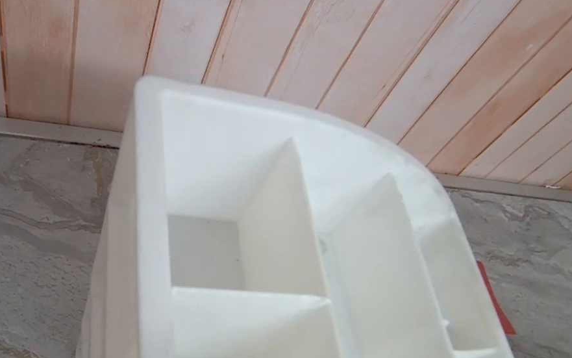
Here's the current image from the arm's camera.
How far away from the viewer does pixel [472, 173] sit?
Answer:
About 725 mm.
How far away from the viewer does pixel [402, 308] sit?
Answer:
About 188 mm.
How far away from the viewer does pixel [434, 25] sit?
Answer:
About 515 mm.
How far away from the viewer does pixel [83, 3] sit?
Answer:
About 380 mm.
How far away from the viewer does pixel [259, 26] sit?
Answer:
About 453 mm.
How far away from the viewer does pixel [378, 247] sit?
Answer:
About 202 mm.
